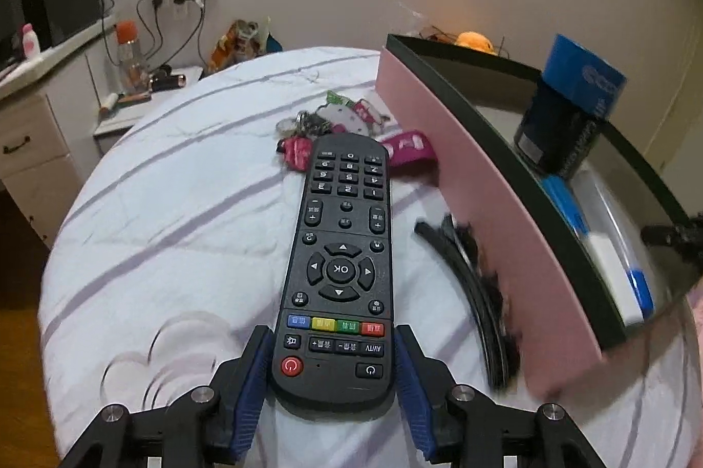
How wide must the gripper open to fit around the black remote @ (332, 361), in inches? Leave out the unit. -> 1.7
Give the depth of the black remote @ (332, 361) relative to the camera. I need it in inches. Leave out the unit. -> 4.2
